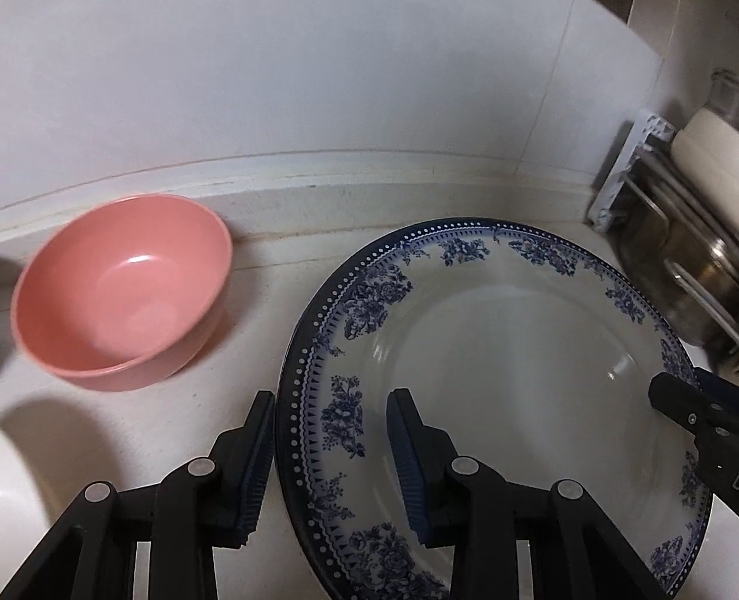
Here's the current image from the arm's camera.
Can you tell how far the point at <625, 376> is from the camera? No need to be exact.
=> 15 cm
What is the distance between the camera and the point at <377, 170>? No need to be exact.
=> 26 cm
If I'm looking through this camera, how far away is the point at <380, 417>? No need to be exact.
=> 12 cm
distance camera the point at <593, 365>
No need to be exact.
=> 16 cm
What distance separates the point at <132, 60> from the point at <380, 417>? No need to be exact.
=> 23 cm
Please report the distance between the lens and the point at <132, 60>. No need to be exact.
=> 14 cm
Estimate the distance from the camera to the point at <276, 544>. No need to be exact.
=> 13 cm
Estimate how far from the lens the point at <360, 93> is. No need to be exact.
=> 21 cm
